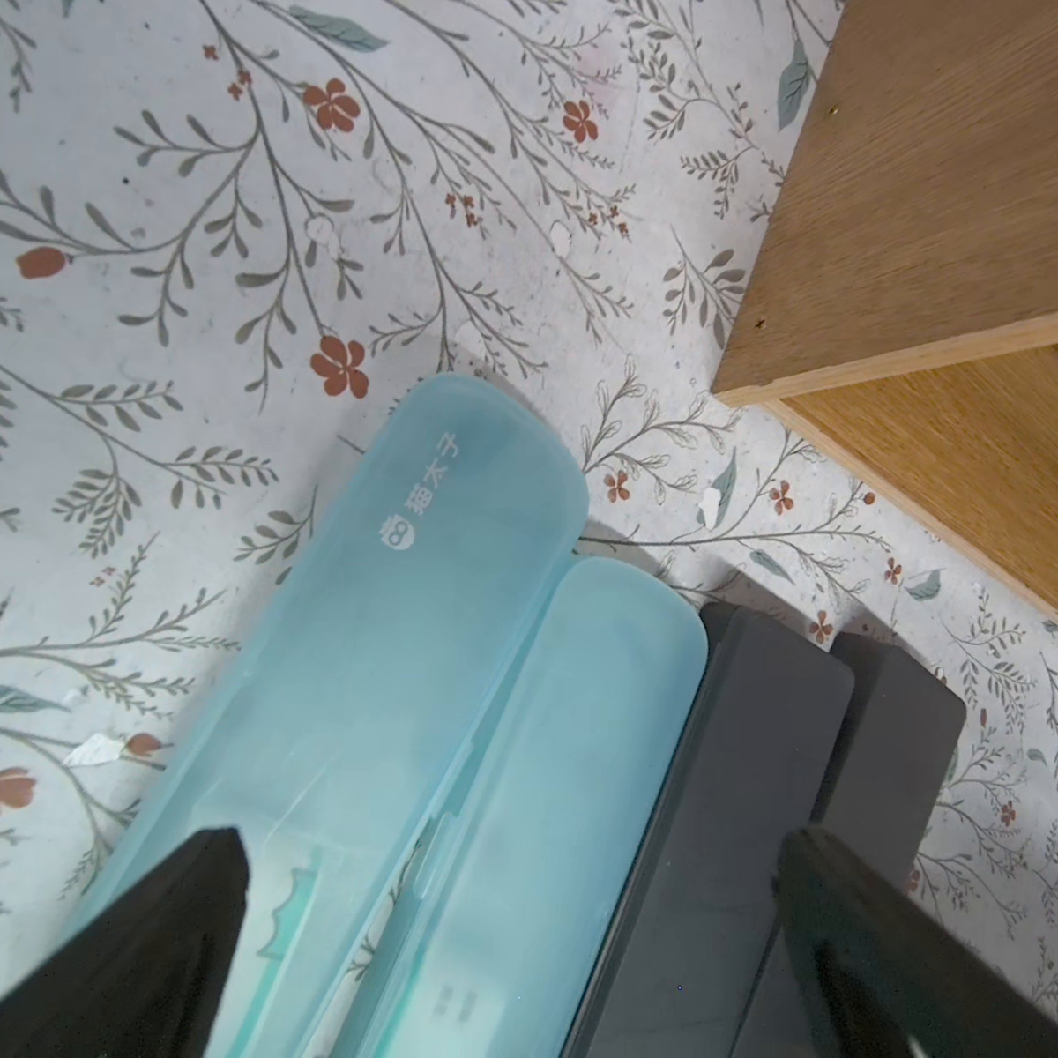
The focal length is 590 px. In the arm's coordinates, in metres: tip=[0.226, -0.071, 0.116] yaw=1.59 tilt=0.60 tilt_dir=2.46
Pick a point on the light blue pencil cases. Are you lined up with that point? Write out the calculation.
Light blue pencil cases: pixel (418, 696)
Where the gripper would land, going straight down: (397, 682)
Gap right in the image ≈ 0.007 m
Gap up in the image ≈ -0.005 m
Image right, in the arm's axes = (cos(yaw), sin(yaw)) = (cos(1.59), sin(1.59)) = (-0.019, 1.000)
Image up, in the arm's axes = (-sin(yaw), cos(yaw)) = (-1.000, -0.019)
Move = gap right · image right + gap up · image up = 0.007 · (-0.019, 1.000) + (-0.005) · (-1.000, -0.019) = (0.005, 0.007) m
Target = tip + move = (0.226, -0.071) + (0.005, 0.007) = (0.231, -0.064) m
Distance to move = √(0.005² + 0.007²) = 0.009 m
Lined up (within 0.02 m)? 0.009 < 0.02, so yes
